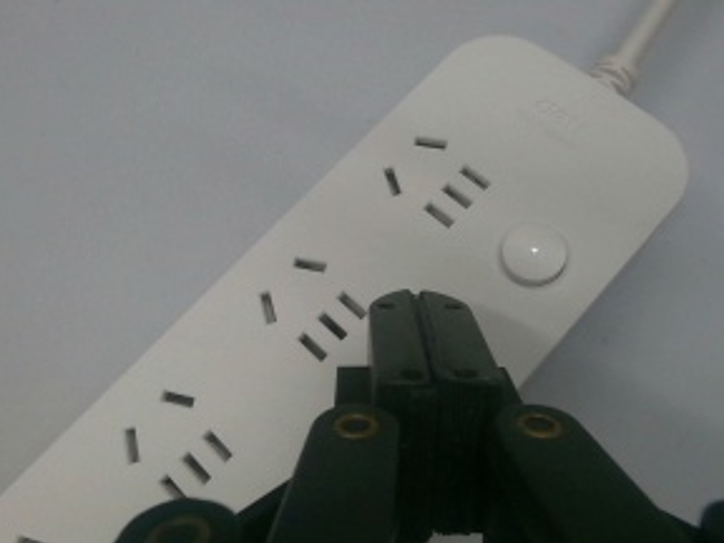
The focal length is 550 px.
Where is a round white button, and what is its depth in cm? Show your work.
Position in the image: (531, 245)
Edges: (501, 255), (566, 255)
Span in pixels = 566 - 501 = 65 px
Real span ≈ 1.4 cm
Depth = focal length · real span / span in pixels = 550 · 1.4 / 65 = 11.8 cm
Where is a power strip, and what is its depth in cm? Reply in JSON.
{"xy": [499, 194], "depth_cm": 12.6}
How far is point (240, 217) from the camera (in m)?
0.167
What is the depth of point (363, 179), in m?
0.131
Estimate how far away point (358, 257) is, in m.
0.125
